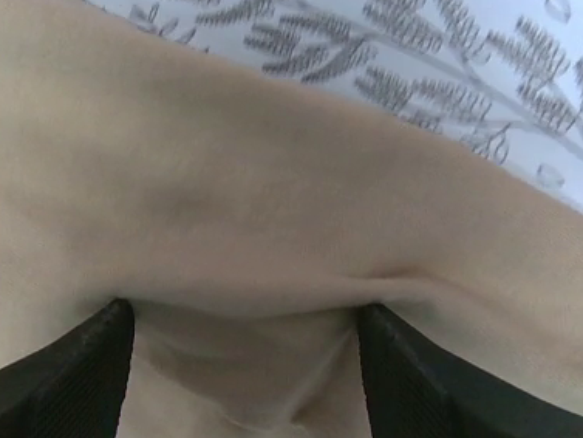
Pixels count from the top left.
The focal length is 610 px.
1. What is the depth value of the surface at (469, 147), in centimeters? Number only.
14.2
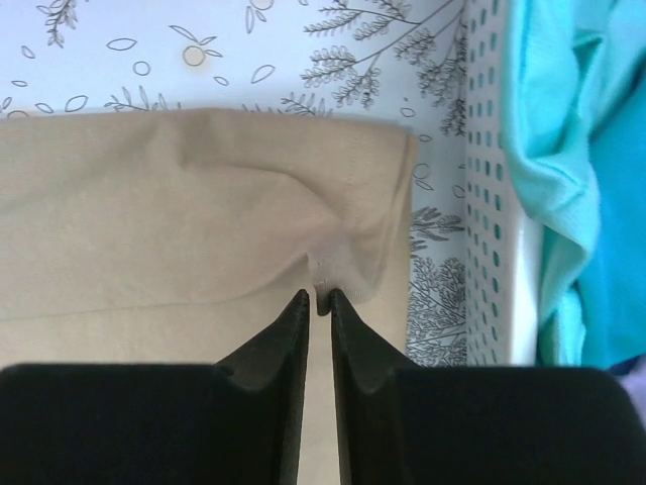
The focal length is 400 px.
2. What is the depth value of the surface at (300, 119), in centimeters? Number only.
18.0
